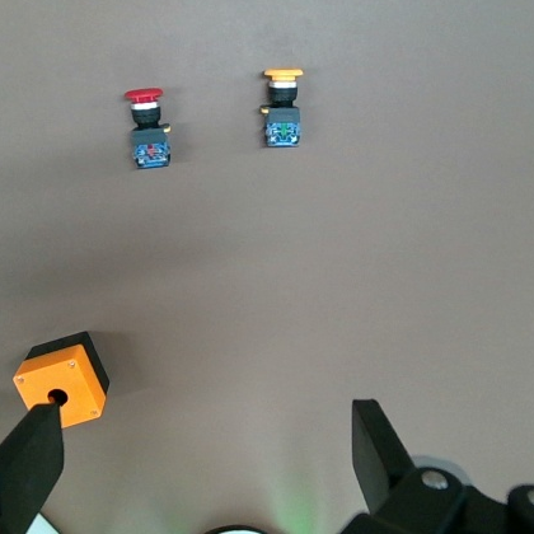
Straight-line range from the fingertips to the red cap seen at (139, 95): 37.3 cm.
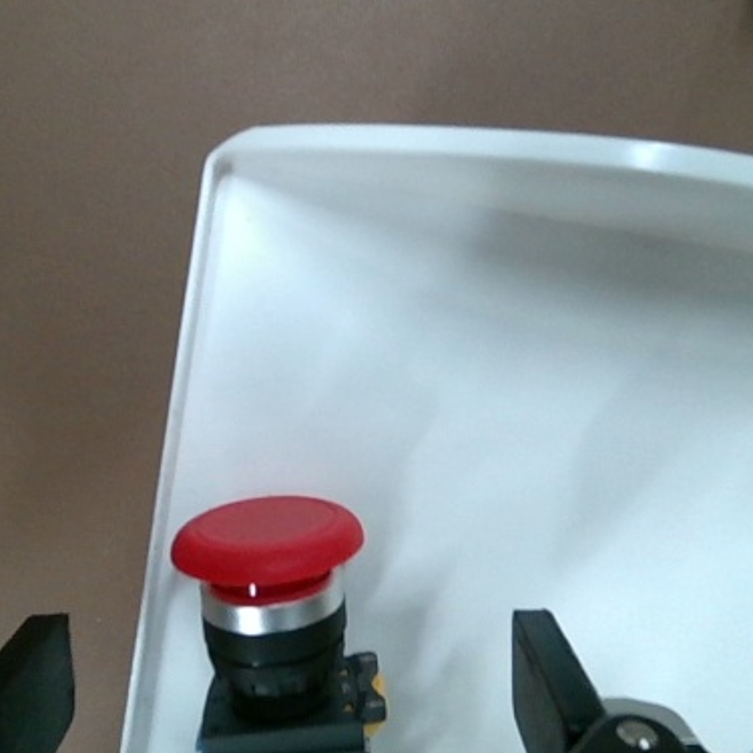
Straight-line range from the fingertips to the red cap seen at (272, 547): 2.4 cm.
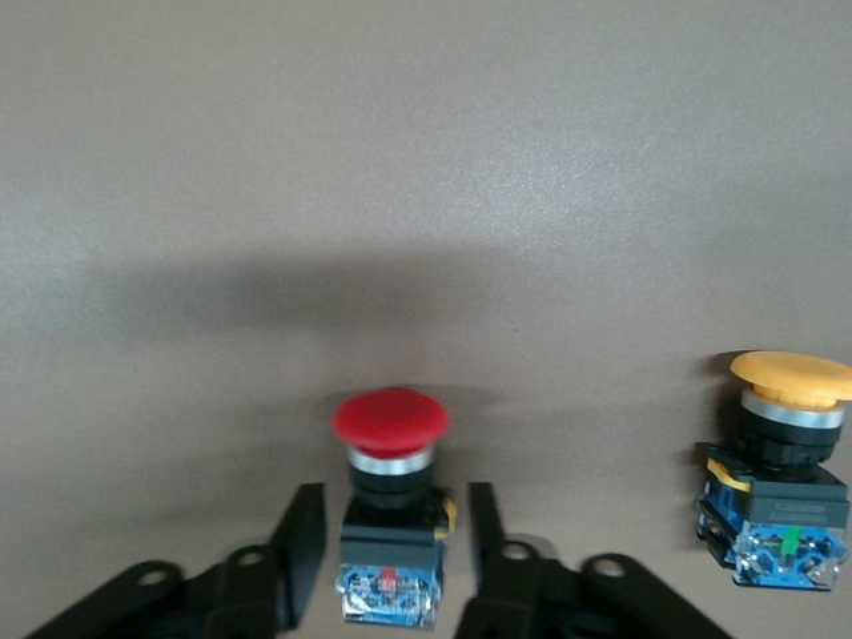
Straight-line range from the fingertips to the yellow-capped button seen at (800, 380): 13.3 cm.
